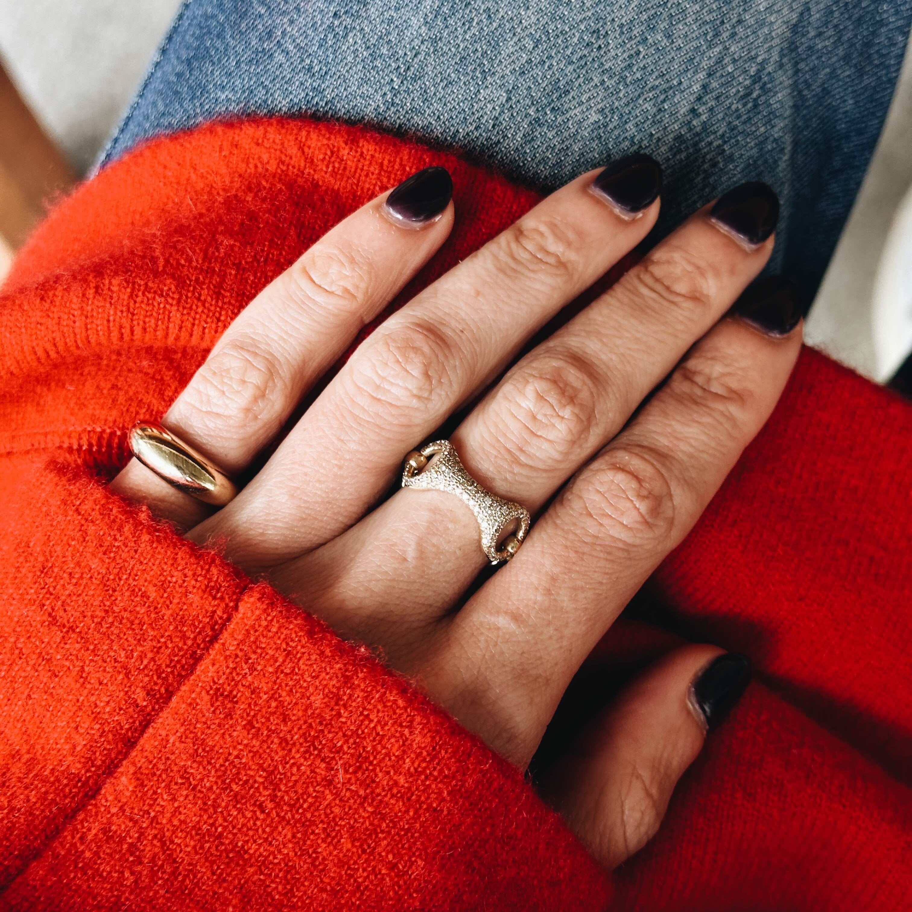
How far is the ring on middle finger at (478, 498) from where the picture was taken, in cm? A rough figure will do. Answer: roughly 14 cm
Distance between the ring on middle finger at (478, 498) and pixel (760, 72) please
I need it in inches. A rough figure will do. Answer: roughly 3 in
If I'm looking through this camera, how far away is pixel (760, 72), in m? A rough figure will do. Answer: roughly 0.16 m
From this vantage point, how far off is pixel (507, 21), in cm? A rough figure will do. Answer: roughly 16 cm
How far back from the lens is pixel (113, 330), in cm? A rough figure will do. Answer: roughly 14 cm
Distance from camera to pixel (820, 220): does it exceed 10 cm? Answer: yes
